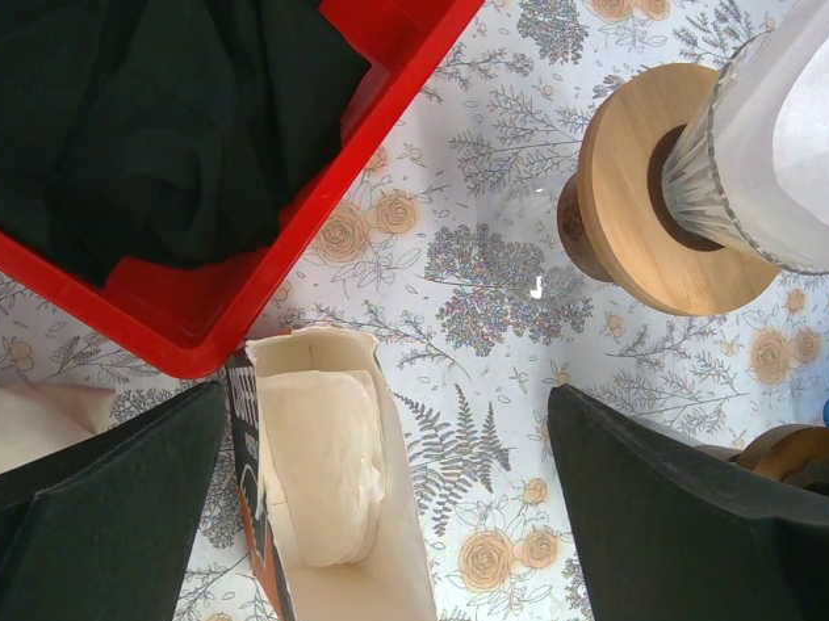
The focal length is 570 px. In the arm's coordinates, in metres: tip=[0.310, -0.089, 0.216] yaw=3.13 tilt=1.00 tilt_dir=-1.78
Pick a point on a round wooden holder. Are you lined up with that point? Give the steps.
Round wooden holder: pixel (631, 248)
Where the gripper would land if lowered straight down: (332, 386)
Gap right in the image ≈ 0.129 m
Gap up in the image ≈ 0.061 m
Image right, in the arm's axes = (cos(yaw), sin(yaw)) = (cos(3.13), sin(3.13)) = (-1.000, 0.012)
Image up, in the arm's axes = (-sin(yaw), cos(yaw)) = (-0.012, -1.000)
Move = gap right · image right + gap up · image up = 0.129 · (-1.000, 0.012) + 0.061 · (-0.012, -1.000) = (-0.130, -0.059) m
Target = tip + move = (0.310, -0.089) + (-0.130, -0.059) = (0.180, -0.148) m
Distance to move = √((-0.130)² + (-0.059)²) = 0.143 m
Lined up (within 0.02 m)? 0.143 ≥ 0.02, so no
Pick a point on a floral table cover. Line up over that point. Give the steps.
Floral table cover: pixel (727, 374)
Where the gripper would land if lowered straight down: (332, 386)
Gap right in the image ≈ 0.340 m
Gap up in the image ≈ 0.006 m
Image right, in the arm's axes = (cos(yaw), sin(yaw)) = (cos(3.13), sin(3.13)) = (-1.000, 0.012)
Image up, in the arm's axes = (-sin(yaw), cos(yaw)) = (-0.012, -1.000)
Move = gap right · image right + gap up · image up = 0.340 · (-1.000, 0.012) + 0.006 · (-0.012, -1.000) = (-0.340, -0.002) m
Target = tip + move = (0.310, -0.089) + (-0.340, -0.002) = (-0.030, -0.091) m
Distance to move = √((-0.340)² + (-0.002)²) = 0.340 m
Already lined up (within 0.02 m)? 0.340 ≥ 0.02, so no
